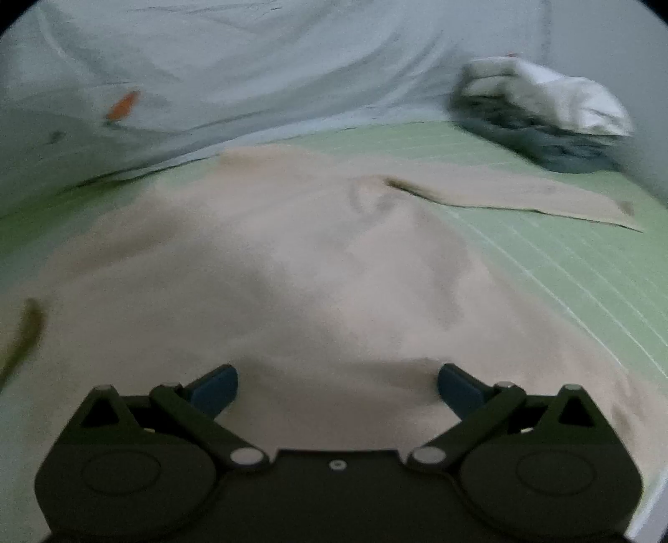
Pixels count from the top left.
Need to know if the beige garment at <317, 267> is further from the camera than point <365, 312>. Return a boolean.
True

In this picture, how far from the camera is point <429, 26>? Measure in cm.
40.3 centimeters.

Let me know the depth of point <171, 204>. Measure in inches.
13.1 inches.

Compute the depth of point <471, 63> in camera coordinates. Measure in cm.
48.6 centimeters.

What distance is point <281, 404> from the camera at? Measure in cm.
15.3 centimeters.

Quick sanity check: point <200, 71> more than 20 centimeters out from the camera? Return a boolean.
True

